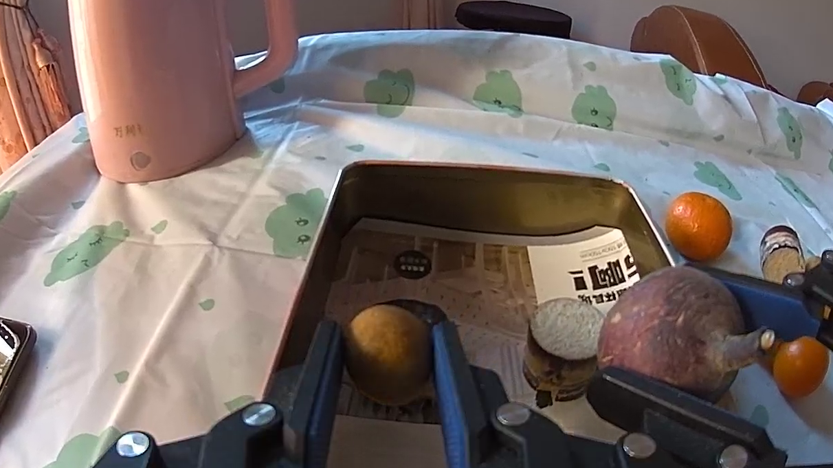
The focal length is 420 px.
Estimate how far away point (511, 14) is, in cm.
176.3
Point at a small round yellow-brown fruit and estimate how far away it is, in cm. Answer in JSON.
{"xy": [388, 346], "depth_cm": 10.9}
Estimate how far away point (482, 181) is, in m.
0.21
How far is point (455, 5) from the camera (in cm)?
223.4
